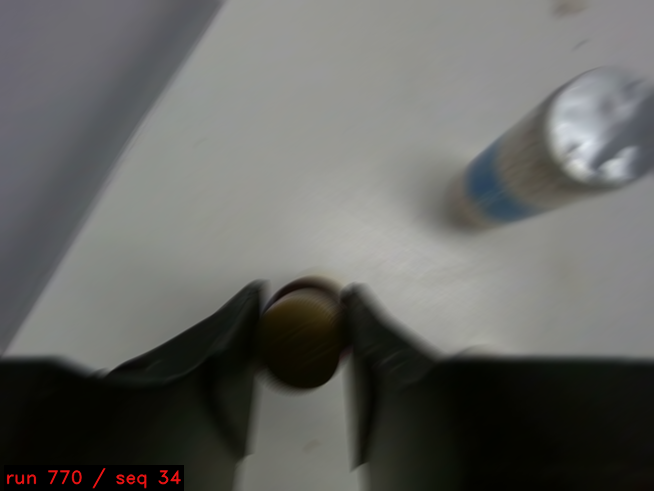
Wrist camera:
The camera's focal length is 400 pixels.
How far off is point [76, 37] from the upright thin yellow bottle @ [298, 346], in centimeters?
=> 30.2
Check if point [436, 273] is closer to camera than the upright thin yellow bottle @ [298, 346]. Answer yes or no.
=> no
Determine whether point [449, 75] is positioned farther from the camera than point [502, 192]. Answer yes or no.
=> yes
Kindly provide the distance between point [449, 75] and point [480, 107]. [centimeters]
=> 4.0
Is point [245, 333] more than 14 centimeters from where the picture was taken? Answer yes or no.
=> no
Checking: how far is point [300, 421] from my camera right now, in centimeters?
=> 31.7
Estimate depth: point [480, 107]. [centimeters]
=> 34.3
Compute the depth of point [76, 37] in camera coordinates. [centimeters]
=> 28.8
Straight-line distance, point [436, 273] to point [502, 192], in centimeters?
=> 9.9
